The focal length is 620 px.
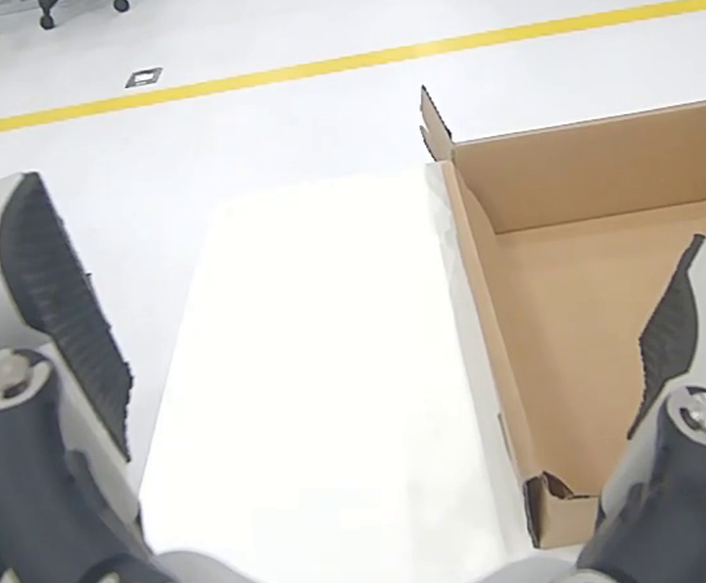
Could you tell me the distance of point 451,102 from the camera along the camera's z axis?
1.76 metres

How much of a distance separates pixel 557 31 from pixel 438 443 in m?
1.93

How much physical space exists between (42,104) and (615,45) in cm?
200.5

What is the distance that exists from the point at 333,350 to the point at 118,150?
67.77 inches

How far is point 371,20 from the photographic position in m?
2.21

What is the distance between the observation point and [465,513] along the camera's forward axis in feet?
1.00

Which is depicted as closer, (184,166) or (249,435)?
(249,435)

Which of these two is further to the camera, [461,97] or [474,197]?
[461,97]

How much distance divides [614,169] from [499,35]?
177.6 centimetres

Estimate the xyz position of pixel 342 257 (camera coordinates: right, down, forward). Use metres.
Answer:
(-0.007, -0.025, 0.440)

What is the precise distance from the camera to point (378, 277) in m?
0.42

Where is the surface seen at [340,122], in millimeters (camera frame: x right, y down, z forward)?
(-38, -497, 1786)

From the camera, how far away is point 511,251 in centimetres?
40.8

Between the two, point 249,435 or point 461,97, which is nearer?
point 249,435

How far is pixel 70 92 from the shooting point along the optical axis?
7.296 feet

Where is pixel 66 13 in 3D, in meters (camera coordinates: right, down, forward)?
(-1.378, -1.321, 2.801)

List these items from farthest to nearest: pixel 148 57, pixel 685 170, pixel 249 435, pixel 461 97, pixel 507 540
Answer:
pixel 148 57 → pixel 461 97 → pixel 685 170 → pixel 249 435 → pixel 507 540

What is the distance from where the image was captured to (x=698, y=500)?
75mm

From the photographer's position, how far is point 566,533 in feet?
0.87

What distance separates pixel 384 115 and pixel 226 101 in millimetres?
554

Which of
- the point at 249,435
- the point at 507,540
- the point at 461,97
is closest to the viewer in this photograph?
the point at 507,540

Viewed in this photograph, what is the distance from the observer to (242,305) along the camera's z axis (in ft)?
1.39

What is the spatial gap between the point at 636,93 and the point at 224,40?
150.8cm
